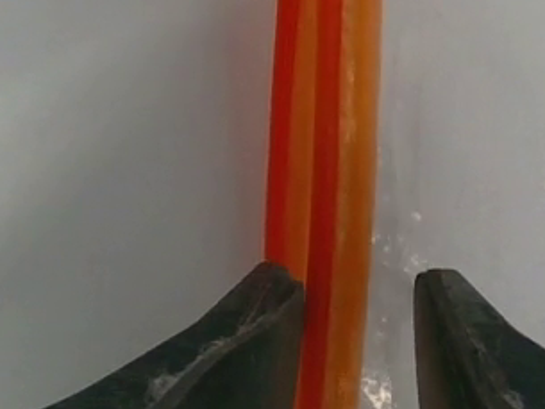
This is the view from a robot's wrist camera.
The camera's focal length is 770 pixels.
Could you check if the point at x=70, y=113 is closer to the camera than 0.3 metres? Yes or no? yes
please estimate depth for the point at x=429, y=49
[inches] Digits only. 7.1
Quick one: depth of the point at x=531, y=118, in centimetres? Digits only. 19.2
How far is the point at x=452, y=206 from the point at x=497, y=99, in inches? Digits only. 1.2
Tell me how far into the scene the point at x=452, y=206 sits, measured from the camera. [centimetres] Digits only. 18.7
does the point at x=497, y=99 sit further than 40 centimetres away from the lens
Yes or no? no
